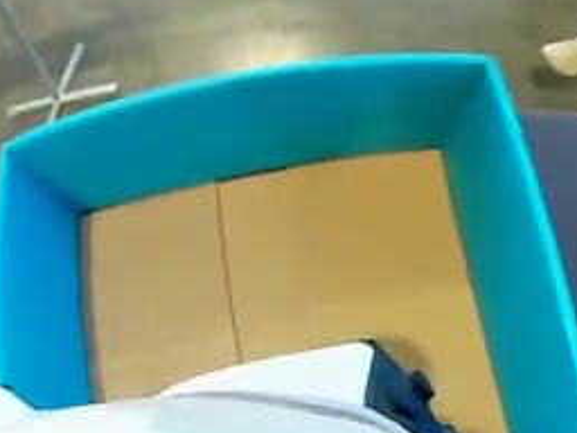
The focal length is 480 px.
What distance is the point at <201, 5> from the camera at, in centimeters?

163.5

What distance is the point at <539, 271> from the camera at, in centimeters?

27.2

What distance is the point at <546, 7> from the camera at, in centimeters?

160.9

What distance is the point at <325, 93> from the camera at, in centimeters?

34.4

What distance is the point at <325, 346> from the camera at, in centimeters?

37.8

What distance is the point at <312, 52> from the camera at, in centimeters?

150.8

